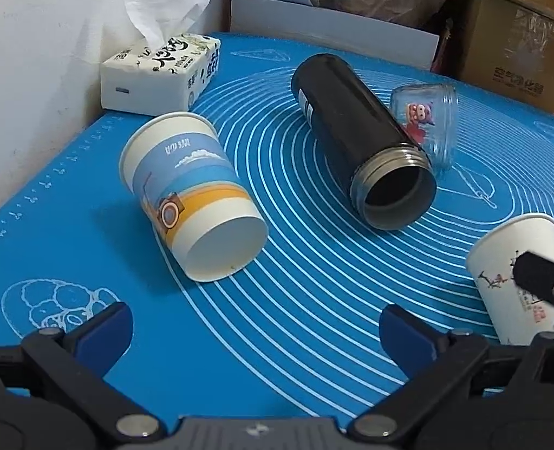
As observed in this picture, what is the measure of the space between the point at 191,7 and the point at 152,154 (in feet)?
0.80

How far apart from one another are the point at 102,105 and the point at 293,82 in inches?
7.50

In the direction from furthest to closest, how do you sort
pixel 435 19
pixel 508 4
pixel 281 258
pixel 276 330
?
pixel 435 19
pixel 508 4
pixel 281 258
pixel 276 330

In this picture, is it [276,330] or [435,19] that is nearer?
[276,330]

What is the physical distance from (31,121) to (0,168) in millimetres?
49

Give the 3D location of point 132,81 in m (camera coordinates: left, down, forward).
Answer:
(0.133, -0.133, 0.340)

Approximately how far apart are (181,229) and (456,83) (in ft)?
1.86

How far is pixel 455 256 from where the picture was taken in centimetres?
27.1

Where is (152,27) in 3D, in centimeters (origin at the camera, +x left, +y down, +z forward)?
(12.1, -19.3, 35.0)

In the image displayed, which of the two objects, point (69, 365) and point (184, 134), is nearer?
point (69, 365)

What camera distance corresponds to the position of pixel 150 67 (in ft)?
1.09

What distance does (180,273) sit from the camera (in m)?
0.23

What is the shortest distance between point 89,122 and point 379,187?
28.3cm

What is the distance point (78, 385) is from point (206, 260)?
5.64 inches

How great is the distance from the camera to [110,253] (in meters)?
0.23

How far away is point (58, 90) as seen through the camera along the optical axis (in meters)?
0.30

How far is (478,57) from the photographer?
62.4 centimetres

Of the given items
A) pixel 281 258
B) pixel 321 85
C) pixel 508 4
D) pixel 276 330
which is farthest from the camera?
pixel 508 4

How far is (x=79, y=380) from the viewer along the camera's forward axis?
0.231 feet

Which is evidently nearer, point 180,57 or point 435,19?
point 180,57

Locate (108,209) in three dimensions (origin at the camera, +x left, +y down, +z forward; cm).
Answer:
(11.6, -1.0, 26.2)

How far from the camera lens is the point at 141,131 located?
8.88 inches

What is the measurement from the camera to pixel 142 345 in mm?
190
